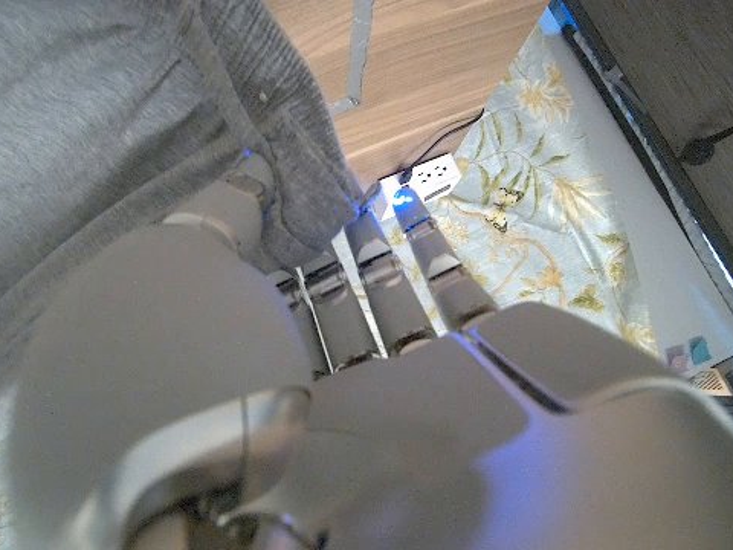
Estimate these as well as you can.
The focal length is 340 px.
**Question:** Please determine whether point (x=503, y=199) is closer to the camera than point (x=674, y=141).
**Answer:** Yes

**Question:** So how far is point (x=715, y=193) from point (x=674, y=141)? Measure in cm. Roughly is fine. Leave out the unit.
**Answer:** 23

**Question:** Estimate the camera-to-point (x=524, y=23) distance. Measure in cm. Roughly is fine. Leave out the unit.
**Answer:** 40

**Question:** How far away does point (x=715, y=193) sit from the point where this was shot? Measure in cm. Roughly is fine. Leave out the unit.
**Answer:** 144

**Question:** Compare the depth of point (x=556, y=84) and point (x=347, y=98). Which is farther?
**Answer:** point (x=556, y=84)

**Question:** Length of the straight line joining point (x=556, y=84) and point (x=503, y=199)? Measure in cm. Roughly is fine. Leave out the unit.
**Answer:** 22

